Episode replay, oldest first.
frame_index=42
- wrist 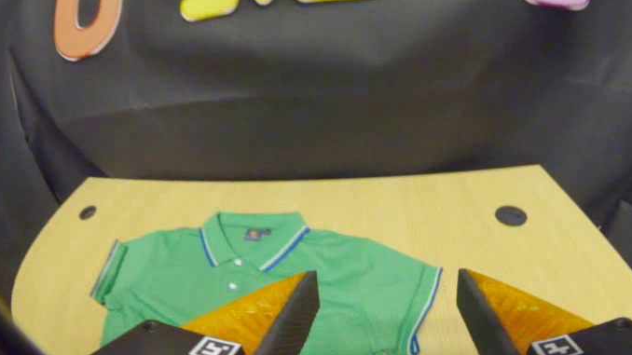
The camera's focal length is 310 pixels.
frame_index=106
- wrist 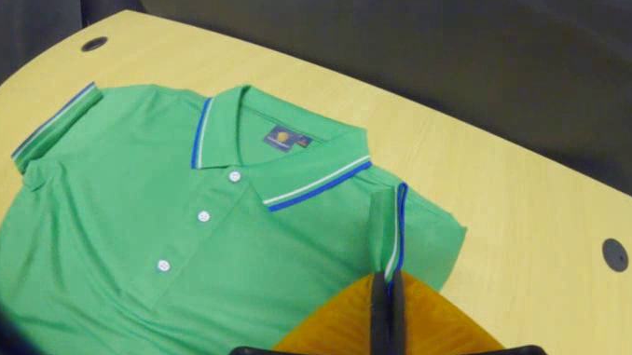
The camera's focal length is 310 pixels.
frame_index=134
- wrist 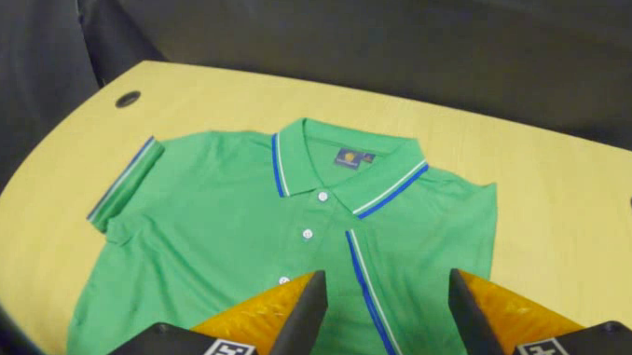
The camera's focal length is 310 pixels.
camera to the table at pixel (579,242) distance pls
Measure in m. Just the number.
0.217
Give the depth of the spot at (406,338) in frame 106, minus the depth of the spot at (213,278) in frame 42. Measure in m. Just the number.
-0.287
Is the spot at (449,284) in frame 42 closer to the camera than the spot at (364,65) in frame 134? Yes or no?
yes
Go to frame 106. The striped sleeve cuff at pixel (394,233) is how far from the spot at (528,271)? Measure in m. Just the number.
0.155
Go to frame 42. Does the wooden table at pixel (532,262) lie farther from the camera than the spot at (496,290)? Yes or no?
yes
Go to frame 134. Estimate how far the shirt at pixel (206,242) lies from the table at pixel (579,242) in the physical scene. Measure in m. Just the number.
0.367
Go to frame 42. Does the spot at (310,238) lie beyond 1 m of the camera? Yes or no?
no
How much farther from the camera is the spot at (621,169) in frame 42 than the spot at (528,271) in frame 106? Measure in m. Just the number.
0.239
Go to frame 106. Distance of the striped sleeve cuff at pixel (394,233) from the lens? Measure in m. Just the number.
0.162
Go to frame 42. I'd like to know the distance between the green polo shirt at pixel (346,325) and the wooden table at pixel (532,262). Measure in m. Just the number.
0.262
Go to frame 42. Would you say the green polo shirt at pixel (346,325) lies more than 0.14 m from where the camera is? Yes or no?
yes
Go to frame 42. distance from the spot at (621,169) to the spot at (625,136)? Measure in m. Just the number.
0.108
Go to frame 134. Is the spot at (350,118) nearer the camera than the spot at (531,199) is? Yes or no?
no
